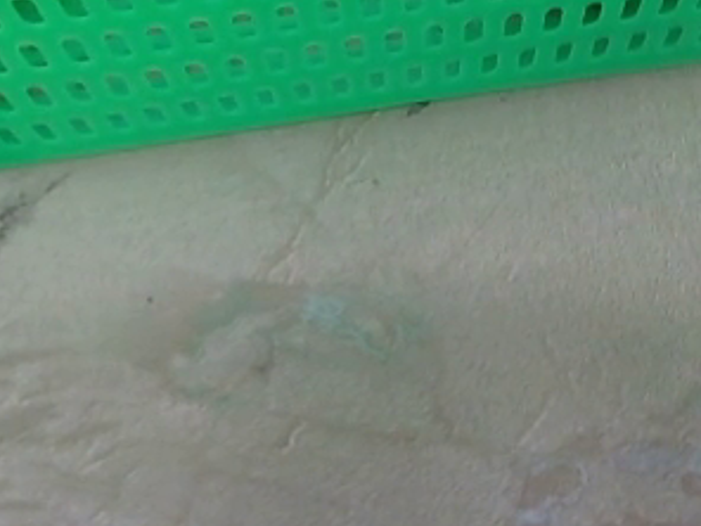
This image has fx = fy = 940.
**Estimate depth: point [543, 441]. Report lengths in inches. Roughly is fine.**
6 inches

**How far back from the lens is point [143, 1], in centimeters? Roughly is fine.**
14 centimeters

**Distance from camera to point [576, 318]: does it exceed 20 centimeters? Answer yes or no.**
no

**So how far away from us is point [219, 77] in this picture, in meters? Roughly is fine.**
0.17 meters

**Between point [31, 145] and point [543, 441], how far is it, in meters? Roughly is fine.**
0.11 meters

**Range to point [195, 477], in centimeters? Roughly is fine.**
16 centimeters

